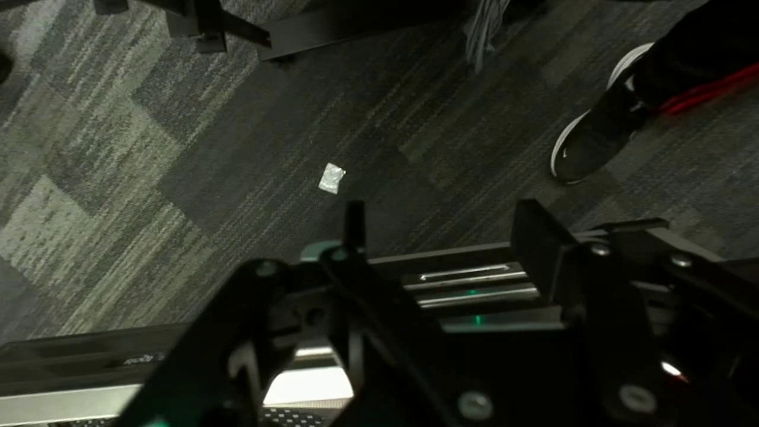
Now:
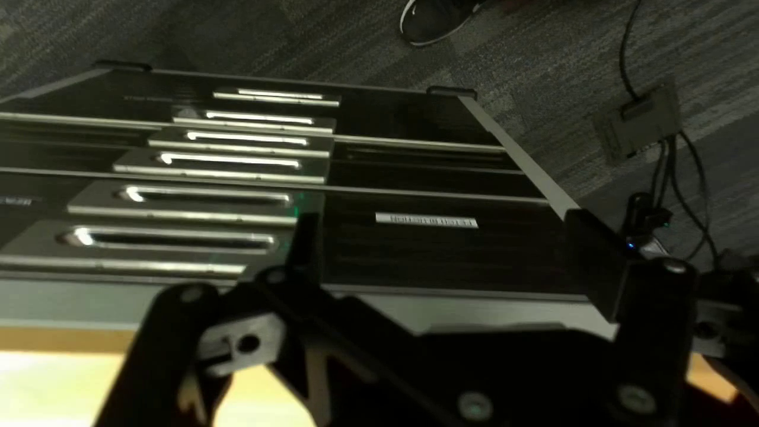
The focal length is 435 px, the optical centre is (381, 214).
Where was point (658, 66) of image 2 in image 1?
out of view
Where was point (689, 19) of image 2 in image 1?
out of view
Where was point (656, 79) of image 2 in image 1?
out of view
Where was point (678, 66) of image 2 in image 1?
out of view
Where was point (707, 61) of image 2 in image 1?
out of view
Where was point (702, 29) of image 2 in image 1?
out of view
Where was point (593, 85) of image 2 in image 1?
out of view
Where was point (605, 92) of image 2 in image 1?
out of view
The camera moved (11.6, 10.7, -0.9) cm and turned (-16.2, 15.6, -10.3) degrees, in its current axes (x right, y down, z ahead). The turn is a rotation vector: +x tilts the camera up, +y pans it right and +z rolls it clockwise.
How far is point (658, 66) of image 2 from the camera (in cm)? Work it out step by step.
Match in image 1: out of view, so can't triangulate
Estimated depth ~ 124.3 cm
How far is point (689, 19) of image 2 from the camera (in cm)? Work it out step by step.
Match in image 1: out of view, so can't triangulate
Estimated depth ~ 118.2 cm
